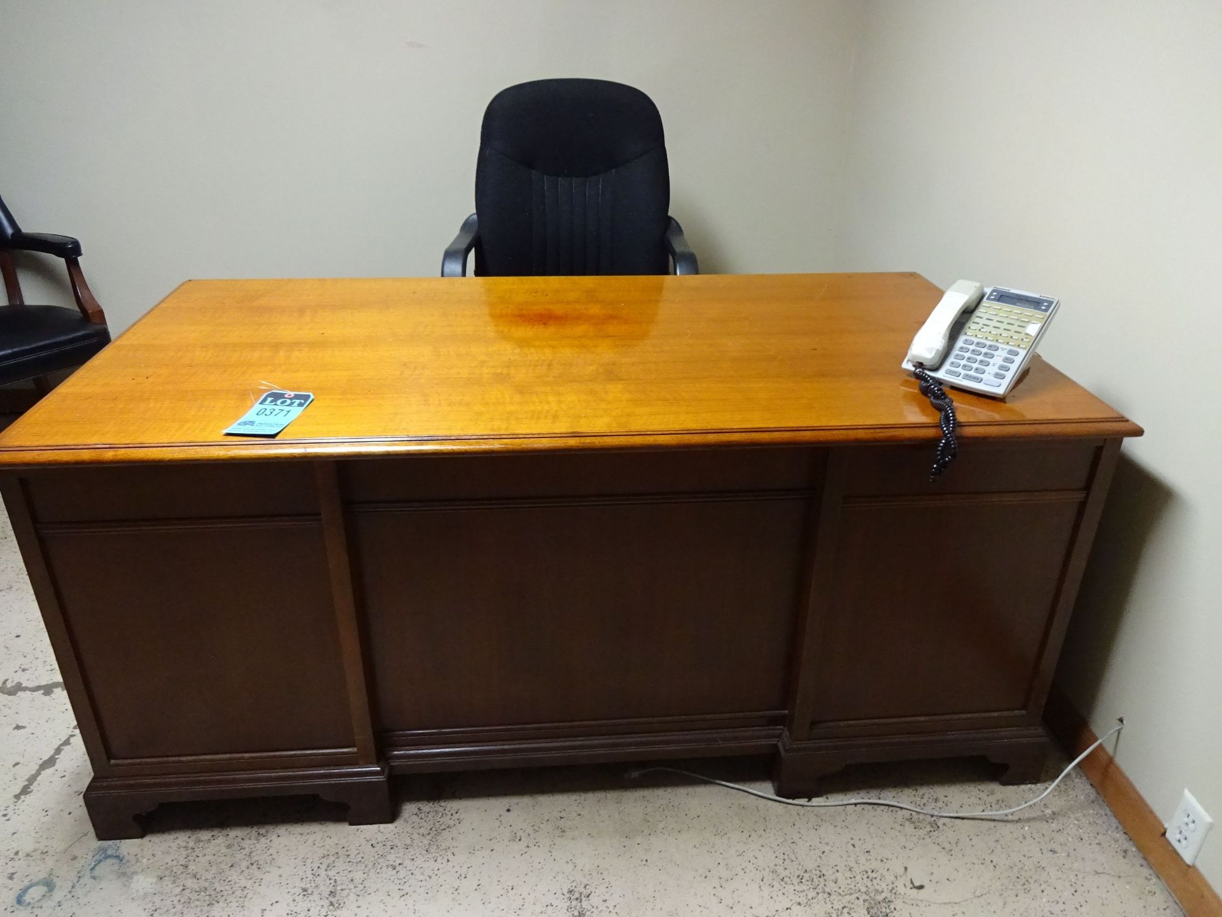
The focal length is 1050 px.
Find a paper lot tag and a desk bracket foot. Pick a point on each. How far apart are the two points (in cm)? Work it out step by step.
Paper lot tag: at (272, 413), depth ~ 168.0 cm
Desk bracket foot: at (305, 781), depth ~ 191.0 cm
Difference in the image plane ~ 65.6 cm
Depth difference = 191.0 - 168.0 = 23.0 cm
Straight-line distance = sqrt(difference in the image plane**2 + depth difference**2) = sqrt(65.6**2 + 23.0**2) = 69.5 cm
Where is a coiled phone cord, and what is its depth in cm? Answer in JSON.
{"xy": [944, 421], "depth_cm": 167.2}
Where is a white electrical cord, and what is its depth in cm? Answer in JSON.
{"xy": [890, 801], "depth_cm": 201.4}
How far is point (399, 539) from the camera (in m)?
1.76
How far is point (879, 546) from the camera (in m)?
1.82
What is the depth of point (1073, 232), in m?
2.01
